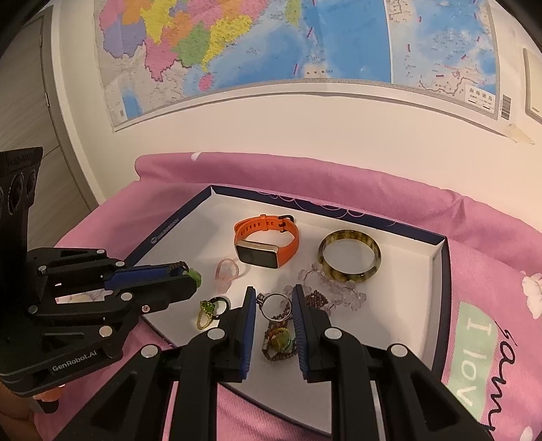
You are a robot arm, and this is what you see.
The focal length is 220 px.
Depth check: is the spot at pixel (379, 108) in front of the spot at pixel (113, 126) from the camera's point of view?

Yes.

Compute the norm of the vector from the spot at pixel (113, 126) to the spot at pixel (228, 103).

About 53.4 centimetres.

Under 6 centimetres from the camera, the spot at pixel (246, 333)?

No.

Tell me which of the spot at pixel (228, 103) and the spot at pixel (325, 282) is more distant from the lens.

The spot at pixel (228, 103).

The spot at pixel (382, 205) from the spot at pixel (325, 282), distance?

About 13.4 centimetres.

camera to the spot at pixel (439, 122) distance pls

About 17.1 centimetres.

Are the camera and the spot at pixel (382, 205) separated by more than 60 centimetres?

No.

